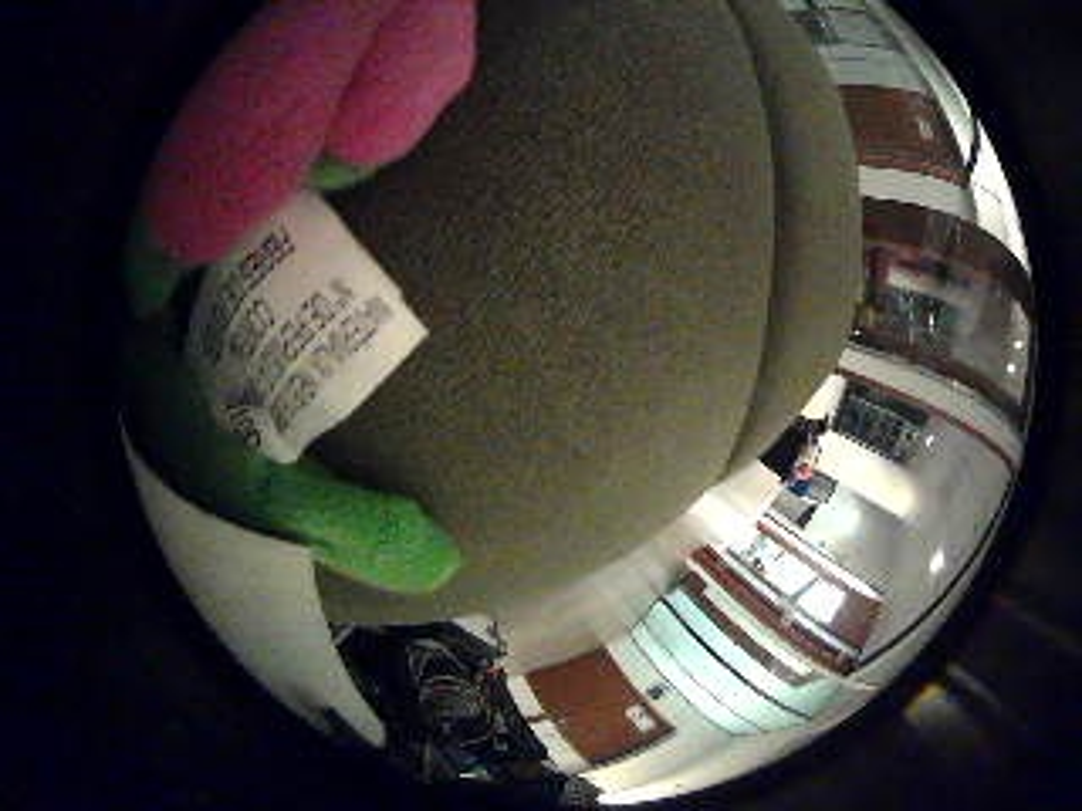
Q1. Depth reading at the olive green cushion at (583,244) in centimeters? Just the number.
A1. 5.8

